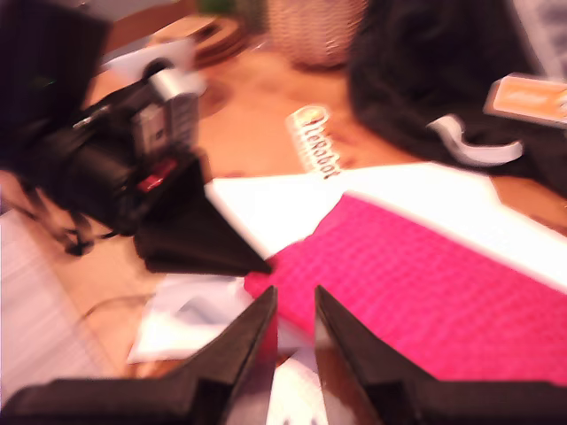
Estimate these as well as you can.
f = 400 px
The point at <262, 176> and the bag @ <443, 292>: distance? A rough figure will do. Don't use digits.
twenty-five centimetres
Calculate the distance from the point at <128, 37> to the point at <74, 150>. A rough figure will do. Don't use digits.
seventy-four centimetres
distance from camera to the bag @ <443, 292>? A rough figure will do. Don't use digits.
twenty-six centimetres
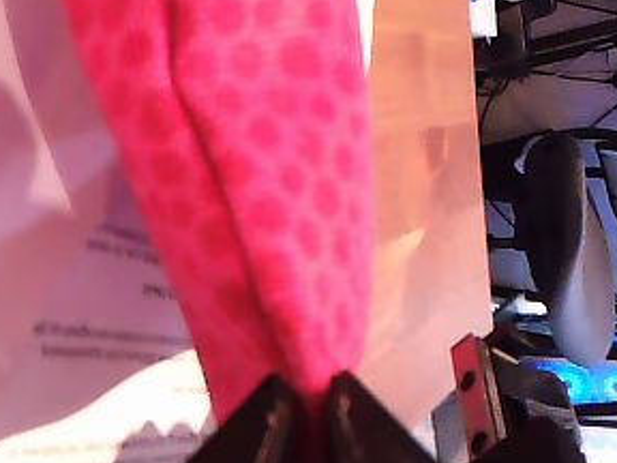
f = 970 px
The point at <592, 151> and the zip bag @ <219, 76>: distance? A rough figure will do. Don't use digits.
two hundred sixty-six centimetres
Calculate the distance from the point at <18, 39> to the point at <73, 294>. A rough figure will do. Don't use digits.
six centimetres
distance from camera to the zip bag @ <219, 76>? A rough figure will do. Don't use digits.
twelve centimetres
